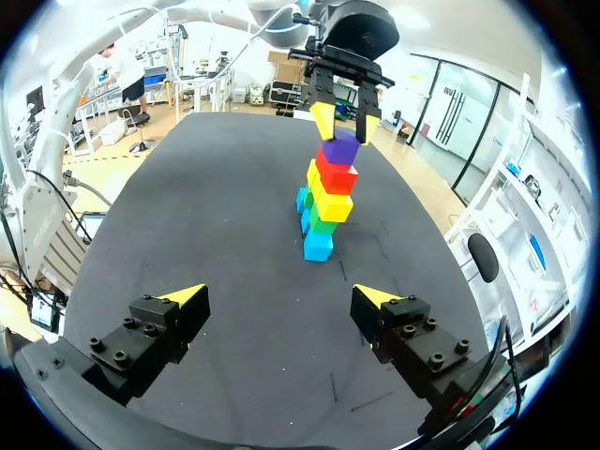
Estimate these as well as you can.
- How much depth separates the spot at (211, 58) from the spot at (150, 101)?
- About 1435 millimeters.
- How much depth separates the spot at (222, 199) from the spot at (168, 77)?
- About 2398 millimeters.
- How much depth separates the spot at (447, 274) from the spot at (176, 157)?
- About 100 millimeters.
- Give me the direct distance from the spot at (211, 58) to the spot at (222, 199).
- About 2338 millimeters.
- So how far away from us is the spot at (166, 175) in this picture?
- About 326 millimeters.
